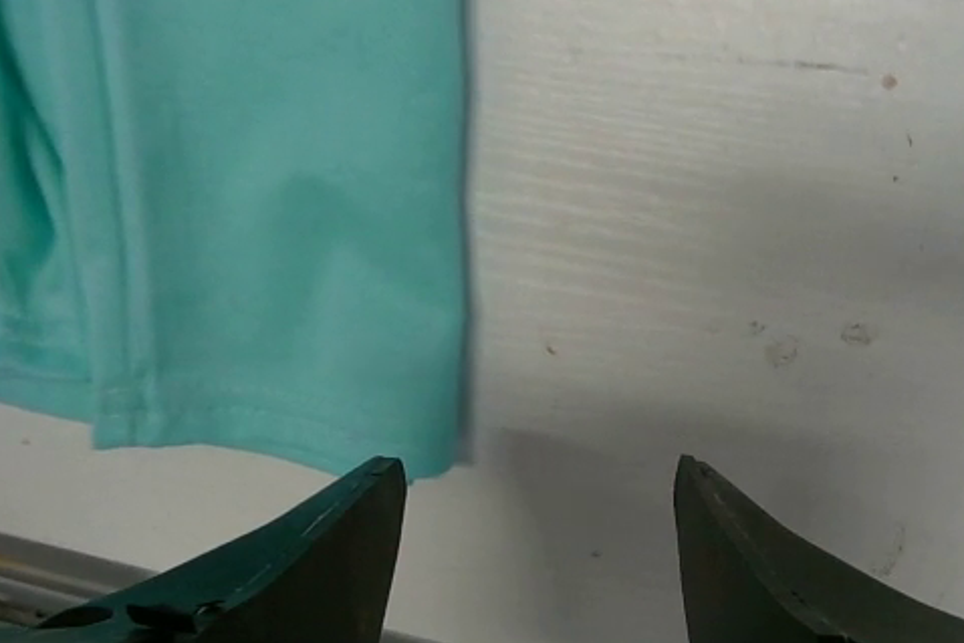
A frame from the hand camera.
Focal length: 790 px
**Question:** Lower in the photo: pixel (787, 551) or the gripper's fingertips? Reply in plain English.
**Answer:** In the photo, pixel (787, 551) appears lower than the gripper's fingertips.

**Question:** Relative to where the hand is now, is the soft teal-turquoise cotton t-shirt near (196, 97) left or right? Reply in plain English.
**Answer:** Left, as far as I can tell.

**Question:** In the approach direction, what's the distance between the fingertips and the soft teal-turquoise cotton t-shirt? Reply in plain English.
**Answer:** Roughly 2.9 in ahead of the tips.

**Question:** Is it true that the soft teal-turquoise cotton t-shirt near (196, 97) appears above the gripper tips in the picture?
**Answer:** Yes.

